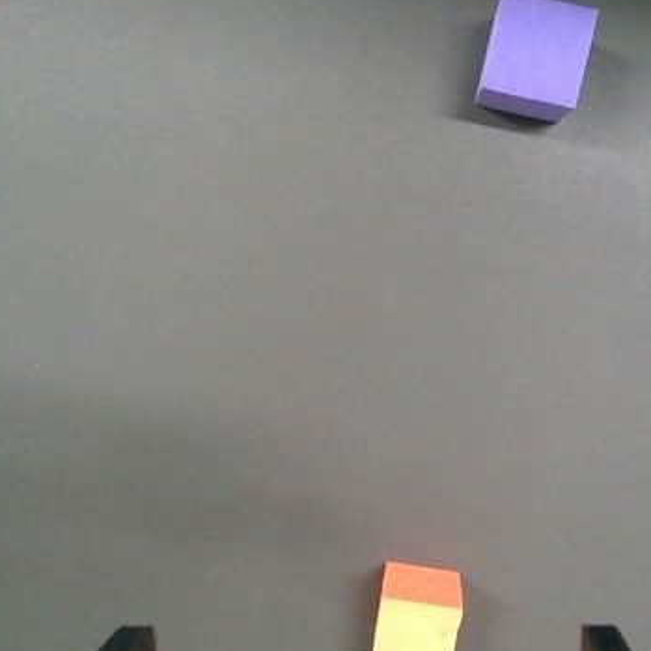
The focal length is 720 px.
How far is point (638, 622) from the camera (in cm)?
58.4
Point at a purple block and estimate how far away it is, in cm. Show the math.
Pixel: (540, 40)
Opposite edges: (489, 46), (584, 67)
Apparent span = √((584 − 489)² + (67 − 46)²) = 97 px
Real span ≈ 6.1 cm
Distance = focal length × real span / apparent span = 720 × 6.1 / 97 = 45.3 cm
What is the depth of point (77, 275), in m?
0.541
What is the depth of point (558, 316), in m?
0.538
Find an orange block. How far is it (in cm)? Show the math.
Pixel: (420, 616)
Opposite edges: (379, 616), (458, 628)
Apparent span = √((458 − 379)² + (628 − 616)²) = 80 px
Real span ≈ 5.8 cm
Distance = focal length × real span / apparent span = 720 × 5.8 / 80 = 52.2 cm
